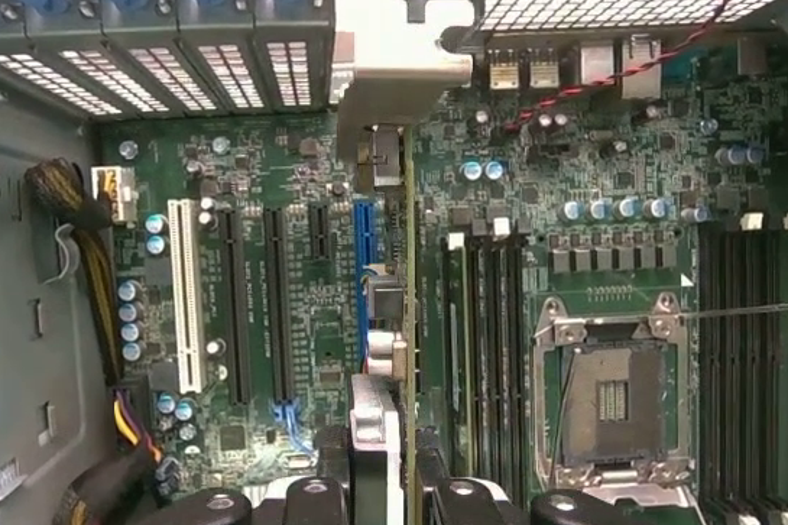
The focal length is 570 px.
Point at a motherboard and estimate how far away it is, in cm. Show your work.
Pixel: (581, 226)
Edges: (127, 375), (778, 303)
Span in the image = √((778 − 127)² + (375 − 303)²) = 655 px
Actual span ≈ 31.1 cm
Depth = focal length × actual span ÷ span in the image = 570 × 31.1 ÷ 655 = 27.1 cm
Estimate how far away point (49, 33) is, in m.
0.150
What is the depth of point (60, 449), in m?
0.216
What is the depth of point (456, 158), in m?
0.264
